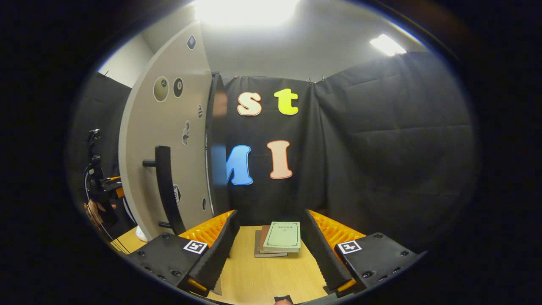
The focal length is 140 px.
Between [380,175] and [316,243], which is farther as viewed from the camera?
[380,175]

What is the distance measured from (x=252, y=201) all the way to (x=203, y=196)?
19.68 inches

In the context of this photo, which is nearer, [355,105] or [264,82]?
[355,105]

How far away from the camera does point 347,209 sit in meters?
0.66

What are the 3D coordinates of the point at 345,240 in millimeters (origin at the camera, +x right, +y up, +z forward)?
(57, -74, 72)

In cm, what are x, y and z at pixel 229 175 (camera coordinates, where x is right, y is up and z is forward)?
(-26.7, -14.3, 81.6)

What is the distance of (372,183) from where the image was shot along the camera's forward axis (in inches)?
21.94

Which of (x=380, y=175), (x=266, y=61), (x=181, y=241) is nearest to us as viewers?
(x=181, y=241)

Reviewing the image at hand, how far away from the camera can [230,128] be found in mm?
863

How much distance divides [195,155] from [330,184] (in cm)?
76.0

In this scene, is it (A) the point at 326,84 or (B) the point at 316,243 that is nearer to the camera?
(B) the point at 316,243

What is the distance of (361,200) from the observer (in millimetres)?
597

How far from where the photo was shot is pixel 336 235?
82 mm

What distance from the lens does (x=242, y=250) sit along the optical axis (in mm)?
517

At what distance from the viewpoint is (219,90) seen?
1.558 ft

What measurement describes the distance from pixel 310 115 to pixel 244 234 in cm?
99.7

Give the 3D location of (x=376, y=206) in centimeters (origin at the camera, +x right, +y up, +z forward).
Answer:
(55.9, -30.7, 51.5)

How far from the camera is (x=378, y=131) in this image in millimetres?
531

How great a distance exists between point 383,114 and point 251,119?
0.83m

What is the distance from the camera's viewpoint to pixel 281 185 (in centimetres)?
85.3

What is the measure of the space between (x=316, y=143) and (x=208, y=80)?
2.476 feet

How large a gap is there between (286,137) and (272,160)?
0.20 m

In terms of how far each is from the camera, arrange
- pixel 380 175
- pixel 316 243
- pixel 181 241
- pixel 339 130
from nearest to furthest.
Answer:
1. pixel 181 241
2. pixel 316 243
3. pixel 380 175
4. pixel 339 130
